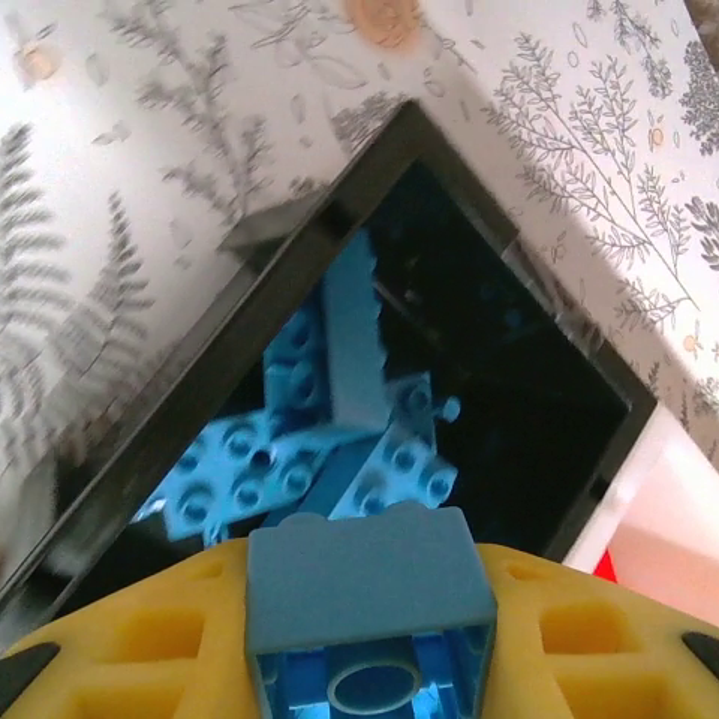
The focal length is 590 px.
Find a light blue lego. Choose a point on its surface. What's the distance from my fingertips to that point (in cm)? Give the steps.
Where the fingertips would meet: at (369, 574), depth ~ 9.4 cm
Light blue lego: at (345, 643), depth ~ 7.0 cm
Forward = object depth - fingertip depth = 7.0 - 9.4 = -2.4 cm
Right of the fingertips ~ -0.3 cm
Down from the fingertips ~ 0.0 cm
Distance = sqrt(forward**2 + right**2 + down**2) = sqrt((-2.4)**2 + (-0.3)**2 + 0.0**2) = 2.4 cm
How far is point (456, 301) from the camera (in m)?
0.184
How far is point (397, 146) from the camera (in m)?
0.129
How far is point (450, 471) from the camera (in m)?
0.182
